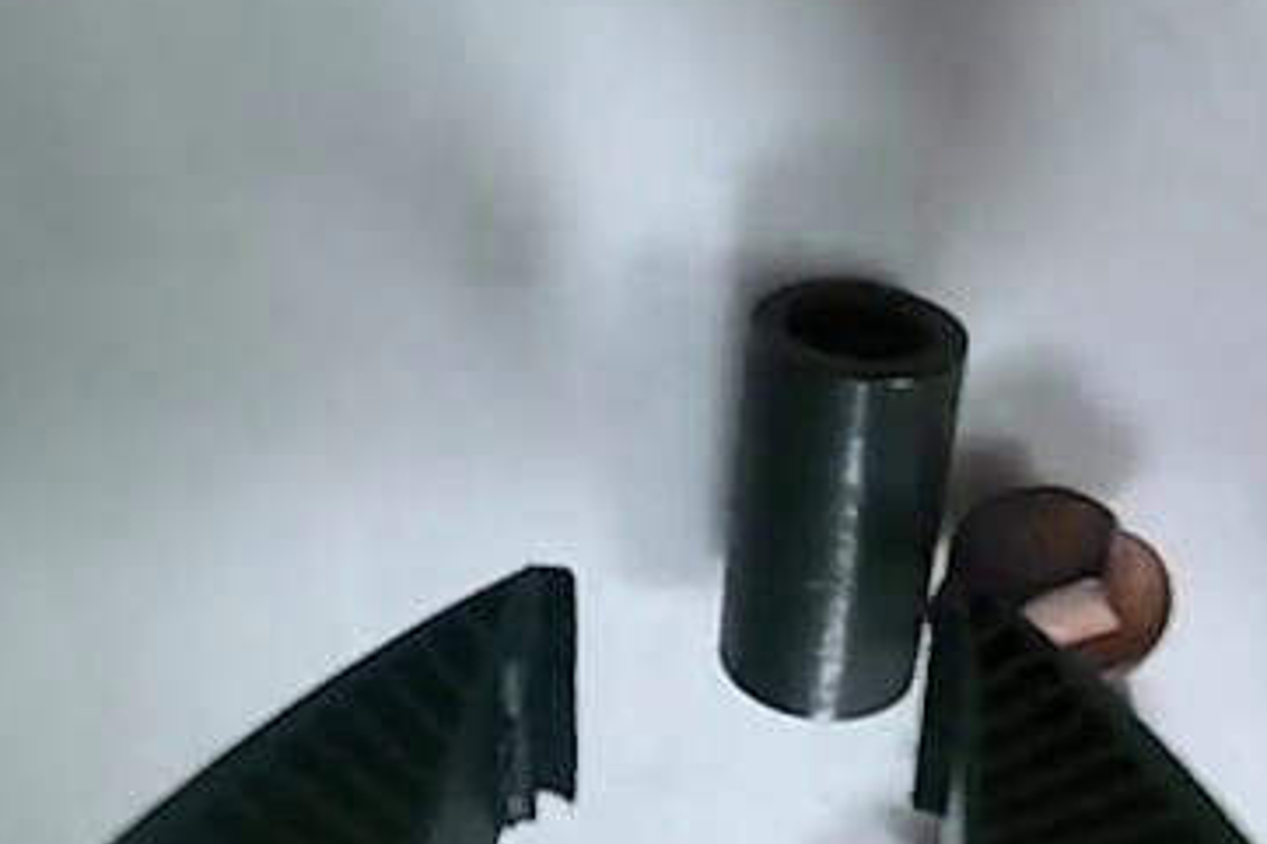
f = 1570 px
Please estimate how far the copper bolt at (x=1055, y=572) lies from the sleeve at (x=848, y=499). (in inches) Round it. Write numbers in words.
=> One inch.
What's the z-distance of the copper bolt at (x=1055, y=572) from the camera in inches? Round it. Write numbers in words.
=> Five inches.
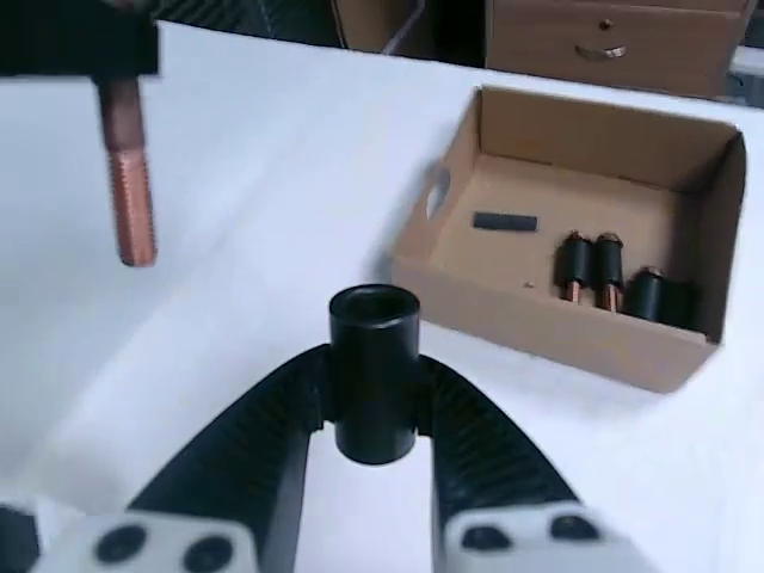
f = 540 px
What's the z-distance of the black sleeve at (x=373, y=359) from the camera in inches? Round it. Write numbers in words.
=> Five inches.
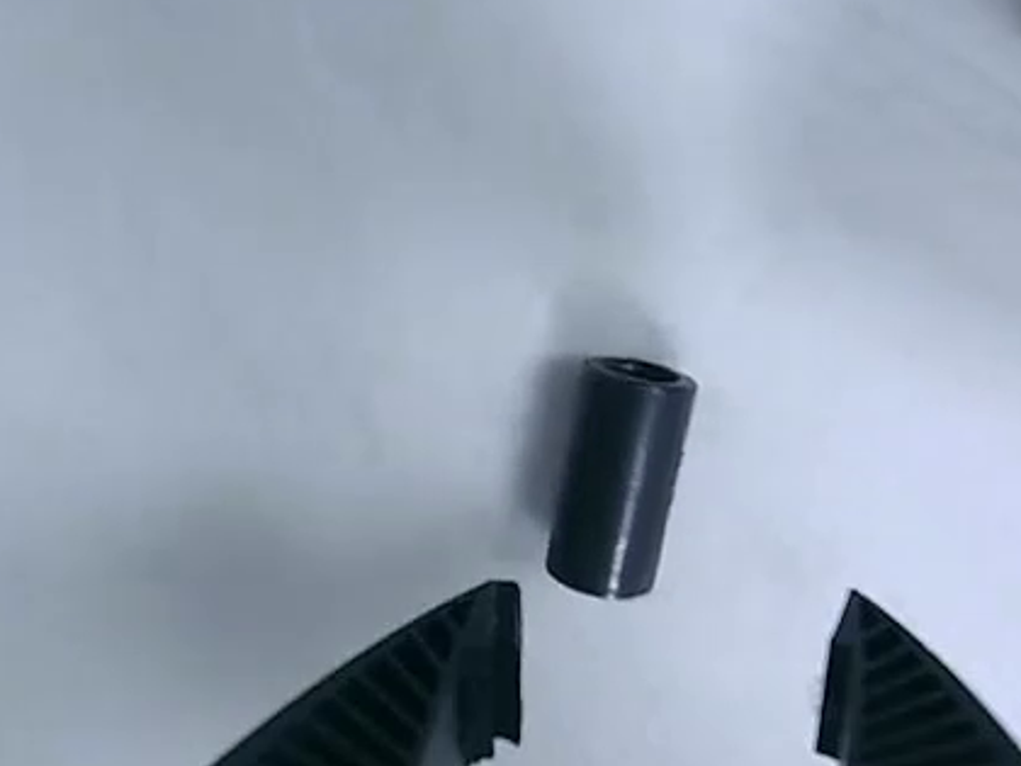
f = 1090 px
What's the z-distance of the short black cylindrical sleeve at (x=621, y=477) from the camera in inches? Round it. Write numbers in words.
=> Six inches.
